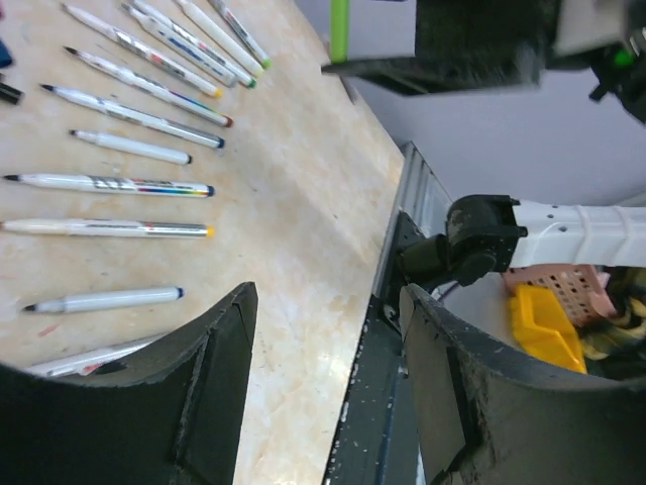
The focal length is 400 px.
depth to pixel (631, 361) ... 840 millimetres
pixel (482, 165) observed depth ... 736 millimetres
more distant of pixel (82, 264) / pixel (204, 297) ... Pixel (204, 297)
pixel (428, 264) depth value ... 478 millimetres
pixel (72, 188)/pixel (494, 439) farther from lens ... Pixel (72, 188)
